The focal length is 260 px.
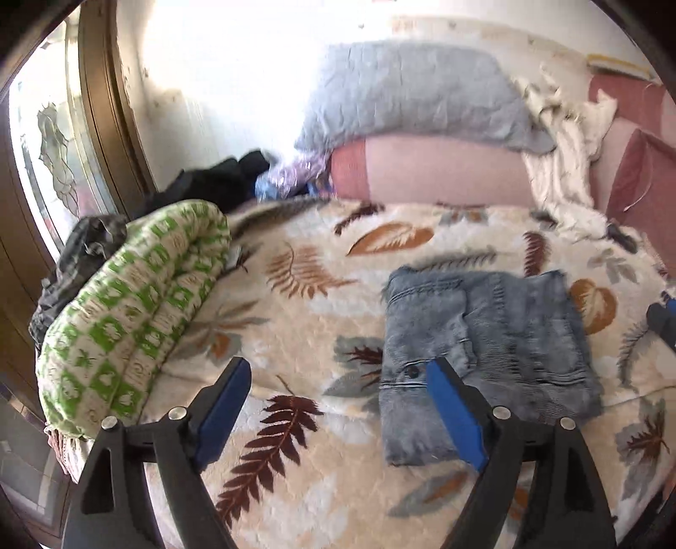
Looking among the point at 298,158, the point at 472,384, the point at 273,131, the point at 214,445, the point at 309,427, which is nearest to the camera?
the point at 214,445

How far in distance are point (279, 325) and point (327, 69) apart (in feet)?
2.126

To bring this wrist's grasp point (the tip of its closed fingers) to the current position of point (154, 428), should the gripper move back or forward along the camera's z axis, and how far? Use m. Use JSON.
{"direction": "back", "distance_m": 0.072}

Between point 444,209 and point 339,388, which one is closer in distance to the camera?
point 339,388

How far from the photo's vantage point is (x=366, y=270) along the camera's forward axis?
418mm

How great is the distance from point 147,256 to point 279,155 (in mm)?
703

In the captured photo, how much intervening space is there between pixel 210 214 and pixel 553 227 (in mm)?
746

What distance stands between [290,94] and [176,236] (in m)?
0.679

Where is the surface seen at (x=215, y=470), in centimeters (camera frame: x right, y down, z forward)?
(-12.2, 17.9, 19.2)

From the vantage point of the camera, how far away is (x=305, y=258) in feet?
1.542

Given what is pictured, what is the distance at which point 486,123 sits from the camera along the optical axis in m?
0.431

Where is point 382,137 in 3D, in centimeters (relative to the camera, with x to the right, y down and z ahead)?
(11.2, -37.5, 54.6)

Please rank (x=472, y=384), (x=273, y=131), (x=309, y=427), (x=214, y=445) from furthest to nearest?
(x=273, y=131)
(x=309, y=427)
(x=472, y=384)
(x=214, y=445)

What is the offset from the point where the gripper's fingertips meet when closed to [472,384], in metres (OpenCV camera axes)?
(0.105, 0.037, 0.042)

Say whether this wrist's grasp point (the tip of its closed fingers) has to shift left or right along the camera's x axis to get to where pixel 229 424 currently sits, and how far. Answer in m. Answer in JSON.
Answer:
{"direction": "left", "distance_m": 0.040}

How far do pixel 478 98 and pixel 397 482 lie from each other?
0.702 m

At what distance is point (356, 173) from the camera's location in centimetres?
58.5

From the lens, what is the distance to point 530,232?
1.413 ft

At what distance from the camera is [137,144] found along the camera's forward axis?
738 mm

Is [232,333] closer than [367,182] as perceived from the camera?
Yes

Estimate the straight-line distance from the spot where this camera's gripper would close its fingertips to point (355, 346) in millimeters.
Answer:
178

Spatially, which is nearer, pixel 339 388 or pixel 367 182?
pixel 339 388

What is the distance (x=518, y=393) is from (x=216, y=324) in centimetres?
38.8

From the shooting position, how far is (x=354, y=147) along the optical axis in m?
0.573

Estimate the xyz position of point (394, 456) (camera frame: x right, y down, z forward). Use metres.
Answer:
(0.043, 0.123, 0.161)

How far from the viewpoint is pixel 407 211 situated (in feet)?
1.829

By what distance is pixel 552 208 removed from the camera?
1.417 ft
